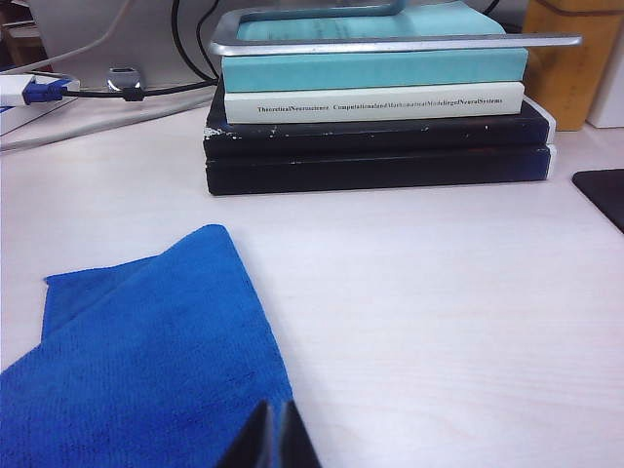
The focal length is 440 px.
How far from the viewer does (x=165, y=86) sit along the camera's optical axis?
1.887 feet

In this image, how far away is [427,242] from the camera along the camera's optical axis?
321 mm

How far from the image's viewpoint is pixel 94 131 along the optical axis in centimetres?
48.3

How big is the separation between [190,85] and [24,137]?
0.188m

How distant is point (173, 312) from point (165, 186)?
0.545 feet

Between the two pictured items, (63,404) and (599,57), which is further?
(599,57)

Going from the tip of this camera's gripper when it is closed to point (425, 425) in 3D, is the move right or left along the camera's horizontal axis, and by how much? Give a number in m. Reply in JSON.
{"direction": "right", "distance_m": 0.060}

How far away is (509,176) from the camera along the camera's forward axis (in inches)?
14.95

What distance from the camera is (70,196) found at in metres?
0.378

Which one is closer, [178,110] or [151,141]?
[151,141]

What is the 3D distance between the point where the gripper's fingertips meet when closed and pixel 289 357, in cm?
15.1

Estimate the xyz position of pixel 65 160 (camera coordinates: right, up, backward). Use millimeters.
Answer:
(-243, 70, -430)

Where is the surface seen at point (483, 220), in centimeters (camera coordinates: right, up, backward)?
(12.7, 0.9, -34.0)

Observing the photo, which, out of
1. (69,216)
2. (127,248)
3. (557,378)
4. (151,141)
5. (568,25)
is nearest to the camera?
(557,378)

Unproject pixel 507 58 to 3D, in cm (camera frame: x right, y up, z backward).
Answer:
(15.7, 14.4, -36.9)

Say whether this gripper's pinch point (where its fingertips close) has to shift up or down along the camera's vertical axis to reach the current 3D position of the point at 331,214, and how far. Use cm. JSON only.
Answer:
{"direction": "up", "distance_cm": 5.1}

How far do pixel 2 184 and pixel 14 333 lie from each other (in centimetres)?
20.0

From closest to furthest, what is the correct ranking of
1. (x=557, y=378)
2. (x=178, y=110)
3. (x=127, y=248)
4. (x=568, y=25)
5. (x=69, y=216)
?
(x=557, y=378), (x=127, y=248), (x=69, y=216), (x=568, y=25), (x=178, y=110)

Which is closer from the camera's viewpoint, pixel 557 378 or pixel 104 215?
pixel 557 378

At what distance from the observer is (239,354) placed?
0.230m

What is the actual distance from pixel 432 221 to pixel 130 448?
9.72 inches

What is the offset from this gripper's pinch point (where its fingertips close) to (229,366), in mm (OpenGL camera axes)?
(-36, -31, -130)

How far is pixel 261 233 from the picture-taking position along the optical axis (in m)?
0.333

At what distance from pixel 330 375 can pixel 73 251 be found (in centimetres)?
21.0

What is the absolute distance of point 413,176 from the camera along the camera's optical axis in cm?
37.6

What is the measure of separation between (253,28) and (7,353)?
33.0 cm

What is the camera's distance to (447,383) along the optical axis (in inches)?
9.01
